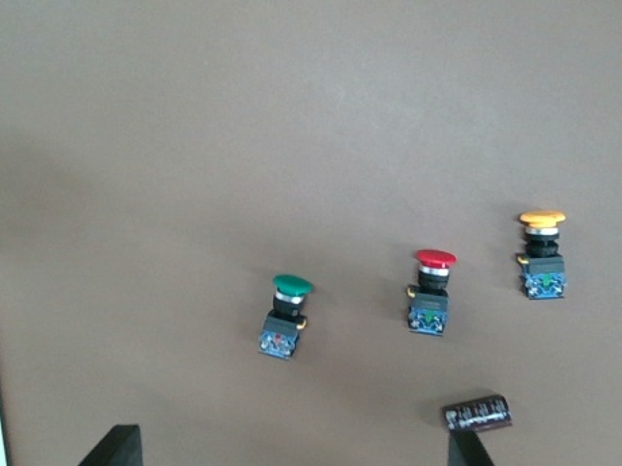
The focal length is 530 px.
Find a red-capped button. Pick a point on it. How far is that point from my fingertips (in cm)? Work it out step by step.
Where the fingertips would meet: at (300, 442), depth ≈ 16.4 cm
Red-capped button: at (432, 257), depth ≈ 49.6 cm
Ahead = object depth - fingertip depth = 49.6 - 16.4 = 33.2 cm
Right of the fingertips ≈ 10.3 cm
Down from the fingertips ≈ -5.5 cm
Distance = √(ahead² + right² + down²) = √(33.2² + 10.3² + (-5.5)²) = 35.2 cm
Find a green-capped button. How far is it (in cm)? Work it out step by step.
Location: (294, 287)
Edges: (275, 285), (311, 285)
Size in the image = 311 - 275 = 36 px
True size ≈ 3.6 cm
Depth = focal length × true size / size in the image = 530 × 3.6 / 36 = 53.0 cm
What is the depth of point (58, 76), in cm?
52.8
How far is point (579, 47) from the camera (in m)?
0.48
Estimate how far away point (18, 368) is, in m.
0.58
